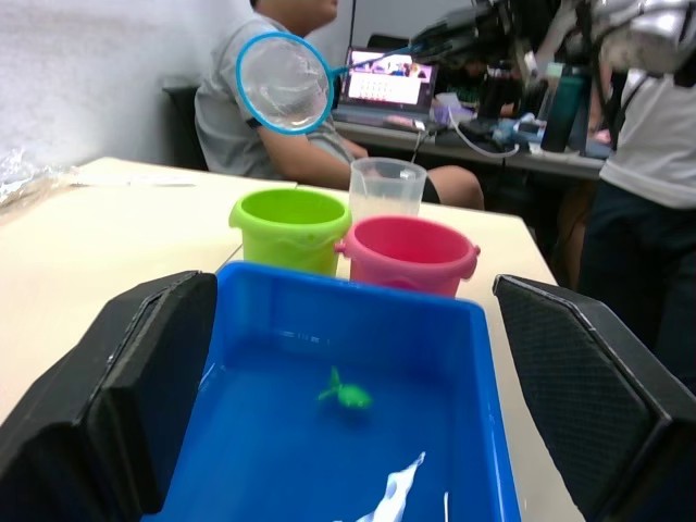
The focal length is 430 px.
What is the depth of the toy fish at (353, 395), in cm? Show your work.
Physical size ≈ 3.1 cm
Edges: (331, 385), (370, 403)
Size in pixels = sqrt((370 - 331)^2 + (403 - 385)^2) = 43 px
Distance = focal length * physical size / size in pixels = 430 * 3.1 / 43 = 31.0 cm
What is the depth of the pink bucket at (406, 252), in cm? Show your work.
Physical size ≈ 11.2 cm
Edges: (341, 242), (475, 264)
Size in pixels = sqrt((475 - 341)^2 + (264 - 242)^2) = 136 px
Distance = focal length * physical size / size in pixels = 430 * 11.2 / 136 = 35.4 cm
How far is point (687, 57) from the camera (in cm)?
33.5
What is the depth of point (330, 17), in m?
1.00
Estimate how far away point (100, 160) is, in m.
0.80
